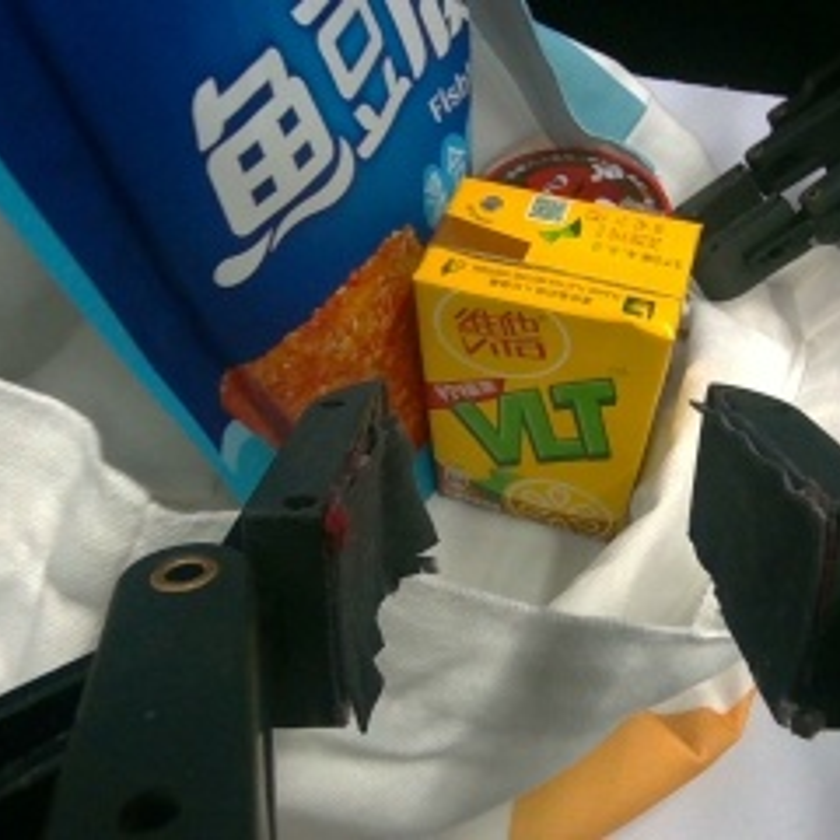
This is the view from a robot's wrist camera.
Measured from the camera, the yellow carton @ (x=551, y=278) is 18.0 centimetres away.
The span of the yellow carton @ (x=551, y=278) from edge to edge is 6.1 centimetres.
